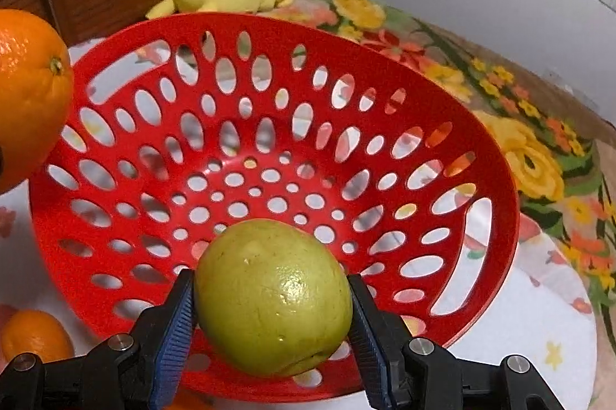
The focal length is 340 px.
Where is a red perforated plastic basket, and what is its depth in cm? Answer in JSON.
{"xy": [273, 177], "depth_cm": 25.9}
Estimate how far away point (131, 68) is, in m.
0.342
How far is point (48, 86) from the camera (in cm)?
10.0
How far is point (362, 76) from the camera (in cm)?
23.0
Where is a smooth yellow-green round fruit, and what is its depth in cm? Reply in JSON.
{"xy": [273, 296], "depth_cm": 8.7}
